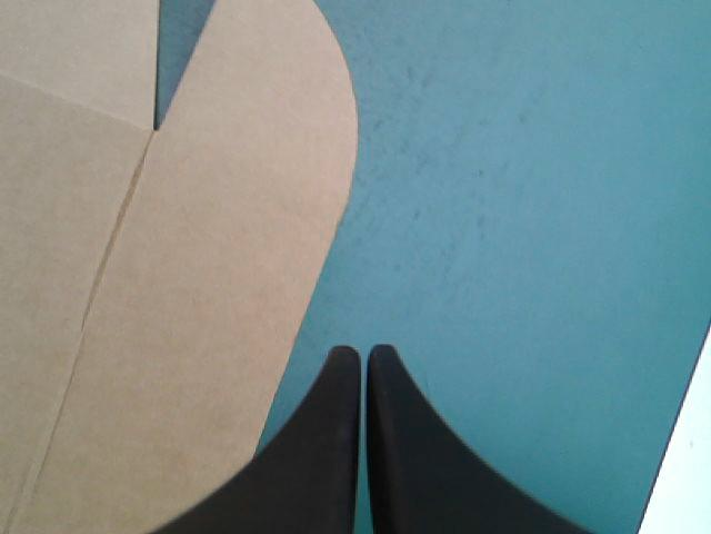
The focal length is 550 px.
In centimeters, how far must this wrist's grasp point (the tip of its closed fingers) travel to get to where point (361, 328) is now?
18.0

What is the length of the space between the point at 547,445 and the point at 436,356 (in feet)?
0.29

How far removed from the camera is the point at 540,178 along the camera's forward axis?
0.32m

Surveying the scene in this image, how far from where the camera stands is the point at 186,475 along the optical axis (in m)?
0.28

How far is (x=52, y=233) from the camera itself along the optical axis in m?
0.26

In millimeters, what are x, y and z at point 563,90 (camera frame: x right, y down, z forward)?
(120, -86, 317)

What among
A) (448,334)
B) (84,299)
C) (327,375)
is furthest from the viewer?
(448,334)

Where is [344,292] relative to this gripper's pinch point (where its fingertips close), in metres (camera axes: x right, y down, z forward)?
(-0.007, -0.004, 0.176)

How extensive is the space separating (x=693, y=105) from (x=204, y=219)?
0.29 meters

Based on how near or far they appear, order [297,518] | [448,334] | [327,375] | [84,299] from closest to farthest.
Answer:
1. [297,518]
2. [327,375]
3. [84,299]
4. [448,334]

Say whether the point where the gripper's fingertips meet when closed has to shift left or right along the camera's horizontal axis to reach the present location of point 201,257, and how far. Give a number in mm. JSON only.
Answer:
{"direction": "left", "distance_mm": 79}

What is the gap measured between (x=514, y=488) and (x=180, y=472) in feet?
0.84

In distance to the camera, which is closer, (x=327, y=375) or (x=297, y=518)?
(x=297, y=518)

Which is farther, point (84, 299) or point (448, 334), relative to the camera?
point (448, 334)

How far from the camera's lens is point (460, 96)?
0.999 ft

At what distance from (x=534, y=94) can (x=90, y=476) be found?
1.016ft

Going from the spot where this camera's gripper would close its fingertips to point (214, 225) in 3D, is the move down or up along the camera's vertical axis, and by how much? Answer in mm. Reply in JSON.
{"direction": "up", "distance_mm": 40}

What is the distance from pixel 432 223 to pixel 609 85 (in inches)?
5.23

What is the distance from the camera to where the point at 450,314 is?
312mm

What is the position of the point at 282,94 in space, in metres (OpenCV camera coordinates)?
(-0.037, -0.076, 0.284)

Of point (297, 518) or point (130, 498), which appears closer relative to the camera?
point (297, 518)

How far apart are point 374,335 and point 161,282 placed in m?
0.12

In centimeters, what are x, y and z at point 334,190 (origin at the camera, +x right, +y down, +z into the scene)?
(-1.0, -2.7, 29.3)

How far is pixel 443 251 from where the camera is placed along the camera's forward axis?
0.31m

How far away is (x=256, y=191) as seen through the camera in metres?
0.28

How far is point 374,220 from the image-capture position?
29.9 cm

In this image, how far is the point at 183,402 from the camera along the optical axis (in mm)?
283
